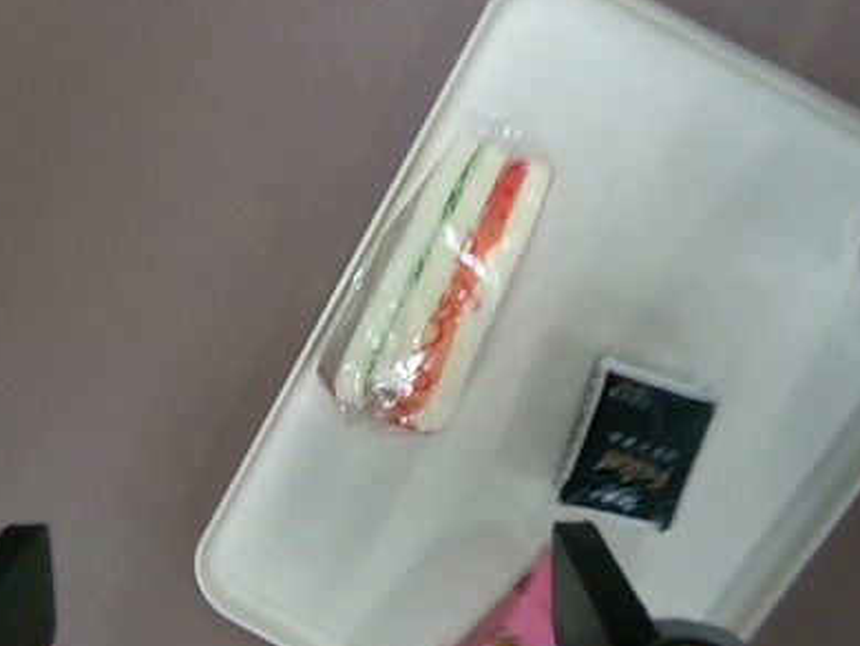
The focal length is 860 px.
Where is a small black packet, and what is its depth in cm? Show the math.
Position in the image: (631, 456)
Edge pixels: (608, 511), (659, 377)
Apparent size = √((659 − 608)² + (511 − 377)²) = 143 px
Physical size ≈ 6.9 cm
Distance = focal length × physical size / apparent size = 860 × 6.9 / 143 = 41.5 cm
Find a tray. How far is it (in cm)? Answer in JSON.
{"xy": [719, 191], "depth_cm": 39.3}
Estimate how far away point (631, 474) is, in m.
0.39
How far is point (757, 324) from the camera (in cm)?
40.2
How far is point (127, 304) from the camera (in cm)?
44.6
